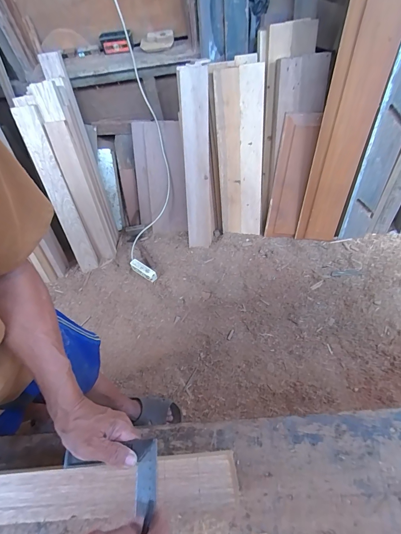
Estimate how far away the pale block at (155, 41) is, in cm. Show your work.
Edges: (140, 44), (174, 38)
Actual span ≈ 14.2 cm
Span in pixels = √((174 - 140)² + (44 - 38)²) = 35 px
Focal length ≈ 280 px
Distance = focal length × actual span / span in pixels = 280 × 14.2 / 35 = 113.6 cm
